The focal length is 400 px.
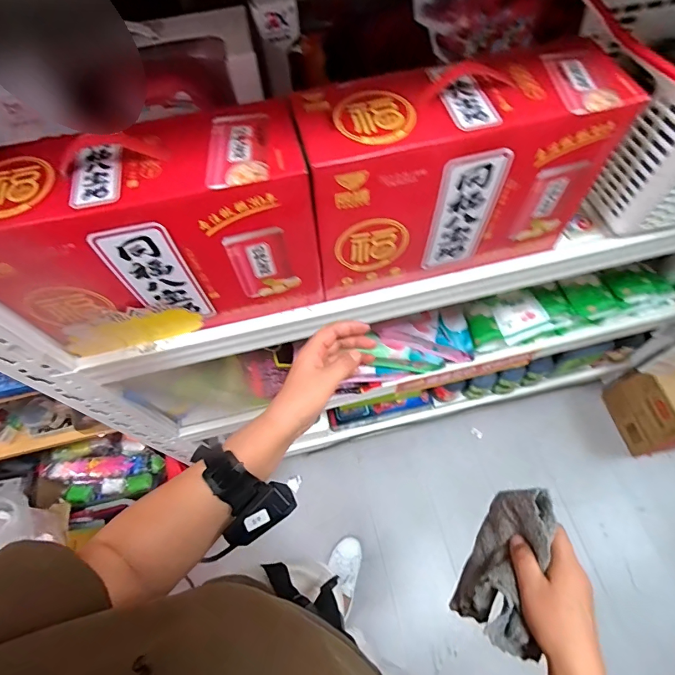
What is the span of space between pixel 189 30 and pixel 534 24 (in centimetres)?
48.6

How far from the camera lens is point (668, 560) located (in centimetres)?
114.9

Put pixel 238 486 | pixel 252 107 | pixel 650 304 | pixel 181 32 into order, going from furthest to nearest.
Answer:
pixel 650 304
pixel 181 32
pixel 252 107
pixel 238 486

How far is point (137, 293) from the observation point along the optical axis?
48.3 cm

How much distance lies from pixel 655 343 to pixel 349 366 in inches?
44.84

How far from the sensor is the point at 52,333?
0.521 m

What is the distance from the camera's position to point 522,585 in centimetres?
37.7

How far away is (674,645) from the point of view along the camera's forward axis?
1.049 m

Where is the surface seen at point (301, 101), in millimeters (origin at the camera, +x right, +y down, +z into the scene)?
(-39, -257, 439)

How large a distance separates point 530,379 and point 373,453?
537 millimetres

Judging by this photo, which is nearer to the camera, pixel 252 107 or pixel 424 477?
pixel 252 107

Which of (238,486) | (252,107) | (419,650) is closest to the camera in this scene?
(238,486)

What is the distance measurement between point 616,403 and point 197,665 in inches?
56.73

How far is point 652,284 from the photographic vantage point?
88.1cm

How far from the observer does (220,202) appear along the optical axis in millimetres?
401

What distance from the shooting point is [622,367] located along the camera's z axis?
1249mm

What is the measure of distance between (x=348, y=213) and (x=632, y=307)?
80.4 centimetres

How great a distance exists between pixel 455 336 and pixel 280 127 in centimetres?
60.5

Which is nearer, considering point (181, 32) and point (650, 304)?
point (181, 32)

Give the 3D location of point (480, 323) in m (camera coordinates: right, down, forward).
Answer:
(0.329, -0.031, 0.929)

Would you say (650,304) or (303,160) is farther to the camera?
(650,304)

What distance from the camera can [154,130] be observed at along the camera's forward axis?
422mm

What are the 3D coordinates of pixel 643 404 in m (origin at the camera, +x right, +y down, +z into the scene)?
(0.902, 0.197, 1.185)
